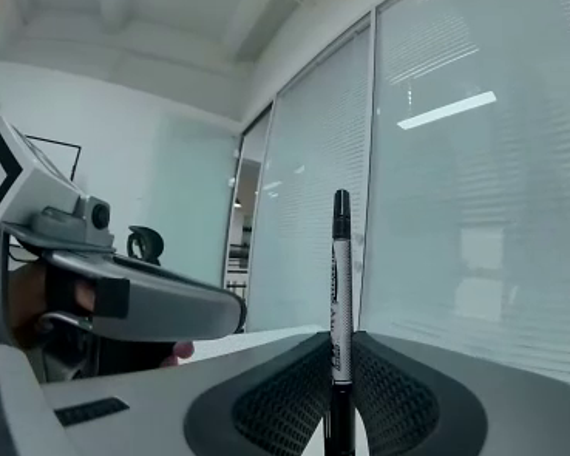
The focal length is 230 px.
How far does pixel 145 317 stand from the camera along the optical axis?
0.356 ft

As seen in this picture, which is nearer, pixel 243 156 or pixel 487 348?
pixel 487 348

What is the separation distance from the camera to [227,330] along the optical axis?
0.12 meters

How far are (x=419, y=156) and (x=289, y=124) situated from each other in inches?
42.41

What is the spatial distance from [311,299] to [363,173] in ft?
1.92

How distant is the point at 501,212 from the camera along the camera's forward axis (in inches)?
15.15

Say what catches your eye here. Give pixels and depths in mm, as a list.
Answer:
- marker (342, 316): 106 mm

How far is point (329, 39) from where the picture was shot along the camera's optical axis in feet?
3.81

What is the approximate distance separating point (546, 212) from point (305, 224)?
95.7 cm

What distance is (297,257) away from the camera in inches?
45.90

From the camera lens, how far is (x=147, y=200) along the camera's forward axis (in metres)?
2.23

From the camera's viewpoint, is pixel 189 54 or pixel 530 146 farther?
pixel 189 54

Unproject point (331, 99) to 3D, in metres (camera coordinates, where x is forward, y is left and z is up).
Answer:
(1.104, -0.214, 0.670)

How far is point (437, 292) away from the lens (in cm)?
51.6

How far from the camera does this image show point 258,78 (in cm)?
237.4

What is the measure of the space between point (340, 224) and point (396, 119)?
782 mm

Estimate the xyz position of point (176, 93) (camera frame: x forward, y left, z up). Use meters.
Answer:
(2.340, 1.236, 1.407)
